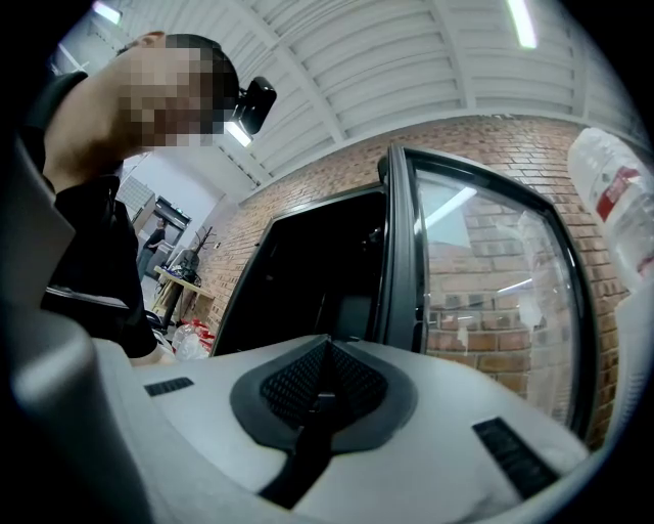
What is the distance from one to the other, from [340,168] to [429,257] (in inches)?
51.09

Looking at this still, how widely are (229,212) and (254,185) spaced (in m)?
0.69

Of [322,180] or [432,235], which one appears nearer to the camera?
[432,235]

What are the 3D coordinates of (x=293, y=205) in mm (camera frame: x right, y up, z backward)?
(-289, 454, -1258)

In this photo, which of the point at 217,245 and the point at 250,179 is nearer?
the point at 217,245

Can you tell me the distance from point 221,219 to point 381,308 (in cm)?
349.2

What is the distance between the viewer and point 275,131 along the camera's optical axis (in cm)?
165.4

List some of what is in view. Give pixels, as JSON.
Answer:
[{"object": "glass door", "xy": [491, 297]}]

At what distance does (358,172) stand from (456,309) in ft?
3.73

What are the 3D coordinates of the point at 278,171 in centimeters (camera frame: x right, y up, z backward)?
(-78.9, 139.4, -221.5)

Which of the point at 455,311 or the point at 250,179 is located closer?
the point at 455,311

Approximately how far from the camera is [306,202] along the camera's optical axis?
3.868ft

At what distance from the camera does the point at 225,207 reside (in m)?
2.96

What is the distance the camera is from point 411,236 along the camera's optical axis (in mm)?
110

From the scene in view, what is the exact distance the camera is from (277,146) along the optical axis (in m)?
1.84

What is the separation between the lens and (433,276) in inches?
4.84

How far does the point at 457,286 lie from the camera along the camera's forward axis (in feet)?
0.39

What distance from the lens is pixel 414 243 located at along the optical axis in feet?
0.36
